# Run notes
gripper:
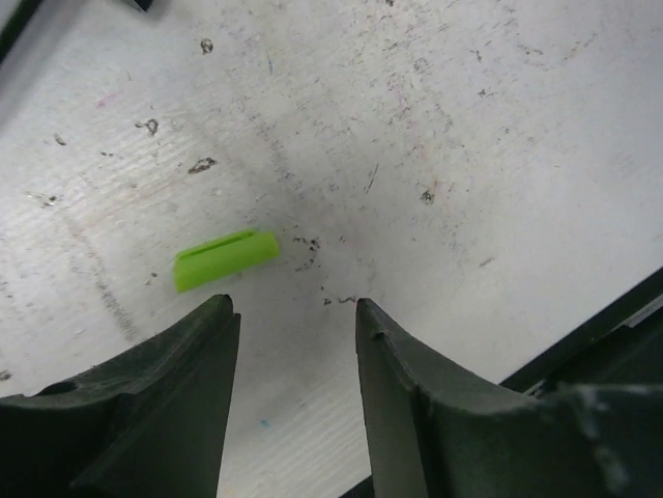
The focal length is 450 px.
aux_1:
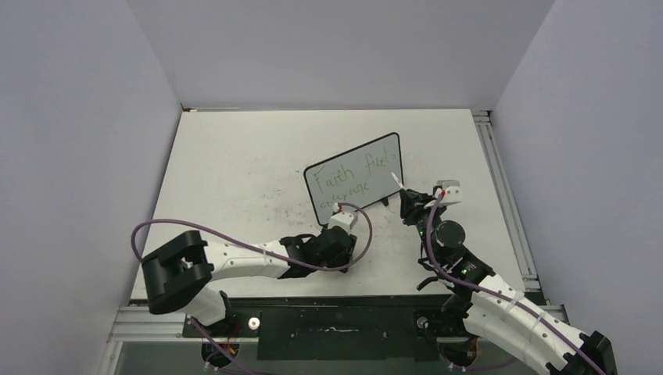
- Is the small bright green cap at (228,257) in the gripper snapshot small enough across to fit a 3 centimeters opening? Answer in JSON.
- {"answer": true}
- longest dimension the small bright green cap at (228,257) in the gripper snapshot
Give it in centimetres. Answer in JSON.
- {"answer_cm": 4.3}
